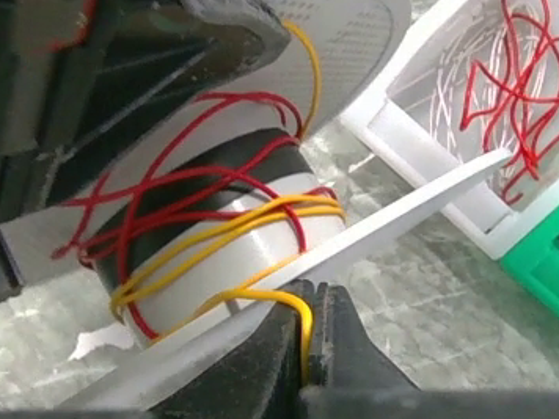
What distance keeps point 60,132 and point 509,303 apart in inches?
13.78

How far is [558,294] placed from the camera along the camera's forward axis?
1.192ft

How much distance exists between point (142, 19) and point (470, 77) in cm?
31.2

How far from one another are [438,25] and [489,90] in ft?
0.252

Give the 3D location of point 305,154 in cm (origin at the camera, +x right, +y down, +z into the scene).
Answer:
(1.6, -3.3, 40.8)

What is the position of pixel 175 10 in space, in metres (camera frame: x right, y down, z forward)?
(-0.019, -0.036, 0.127)

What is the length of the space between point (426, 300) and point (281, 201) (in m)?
0.211

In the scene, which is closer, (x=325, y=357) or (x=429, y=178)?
(x=325, y=357)

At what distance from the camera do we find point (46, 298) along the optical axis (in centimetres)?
36.8

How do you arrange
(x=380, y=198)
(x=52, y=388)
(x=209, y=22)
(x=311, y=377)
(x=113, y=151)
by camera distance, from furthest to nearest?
(x=380, y=198) → (x=52, y=388) → (x=113, y=151) → (x=209, y=22) → (x=311, y=377)

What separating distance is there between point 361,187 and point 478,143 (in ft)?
0.251

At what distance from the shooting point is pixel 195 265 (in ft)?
0.668

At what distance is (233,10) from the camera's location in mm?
140

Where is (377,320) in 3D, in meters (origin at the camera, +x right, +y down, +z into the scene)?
(0.056, 0.064, 0.385)

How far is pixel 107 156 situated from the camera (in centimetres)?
15.9

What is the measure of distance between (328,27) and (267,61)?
2.4 centimetres

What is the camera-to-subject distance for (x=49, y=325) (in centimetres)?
36.4

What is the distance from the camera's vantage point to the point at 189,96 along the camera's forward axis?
0.174m

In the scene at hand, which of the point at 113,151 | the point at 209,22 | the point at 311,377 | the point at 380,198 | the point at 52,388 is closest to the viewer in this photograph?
the point at 311,377

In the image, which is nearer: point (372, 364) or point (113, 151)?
point (372, 364)

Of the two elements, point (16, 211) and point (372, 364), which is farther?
point (16, 211)

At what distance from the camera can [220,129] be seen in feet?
0.683

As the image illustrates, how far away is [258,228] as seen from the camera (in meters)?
0.204
